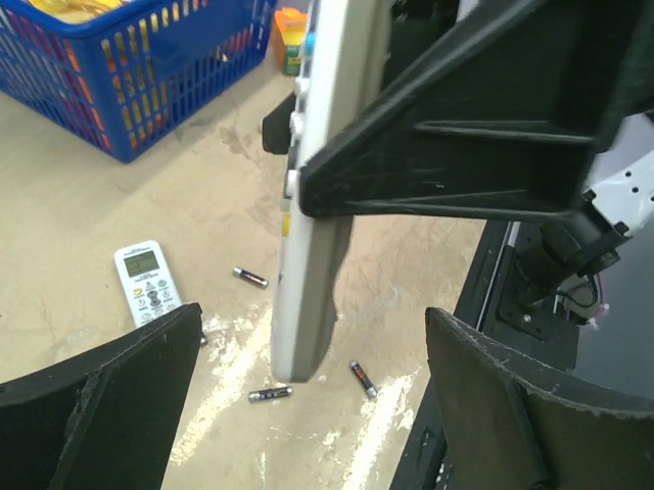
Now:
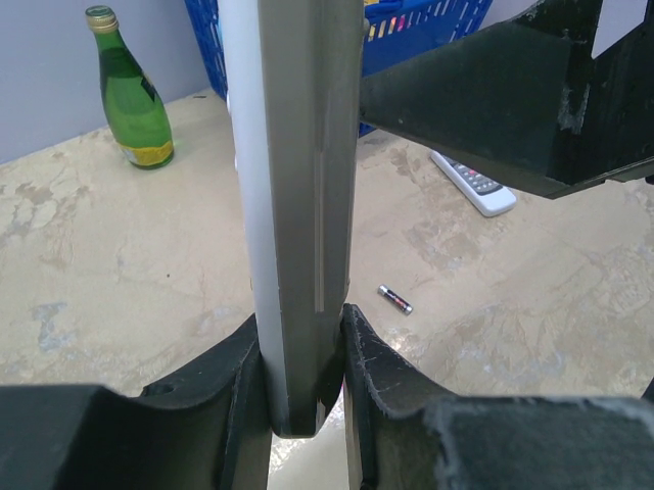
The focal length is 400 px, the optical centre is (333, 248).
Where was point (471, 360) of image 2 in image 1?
hidden
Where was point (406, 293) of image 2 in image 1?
[259, 269]
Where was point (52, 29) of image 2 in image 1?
out of view
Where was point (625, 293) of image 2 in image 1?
[438, 223]
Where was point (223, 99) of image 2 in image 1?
[15, 97]
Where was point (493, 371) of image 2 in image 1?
[346, 317]
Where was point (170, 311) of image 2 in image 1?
[13, 353]
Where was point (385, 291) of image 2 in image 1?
[240, 272]
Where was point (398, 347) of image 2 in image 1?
[261, 320]
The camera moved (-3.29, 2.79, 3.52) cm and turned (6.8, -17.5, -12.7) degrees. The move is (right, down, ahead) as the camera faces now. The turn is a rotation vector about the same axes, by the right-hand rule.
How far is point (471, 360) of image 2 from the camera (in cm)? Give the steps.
In image 1: hidden, so can't triangulate
Depth ≈ 40.7 cm
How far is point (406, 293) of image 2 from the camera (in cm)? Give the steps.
In image 1: (259, 269)
Lens distortion: small
Corrected for the turn = (259, 269) rotated by (-6.8, 17.5, 12.7) degrees = (373, 313)
Disparity in x = 373 − 406 = -33 px
Pixels from centre = 373 − 333 = 40 px
Depth = (focal length × move right − pixels from centre × move ahead) ÷ disparity = (400 × (-3.29) − 40 × 3.52) ÷ (-33) = (-1316 − 140.8) ÷ (-33) = -1456.8 ÷ (-33) = 44.1 cm
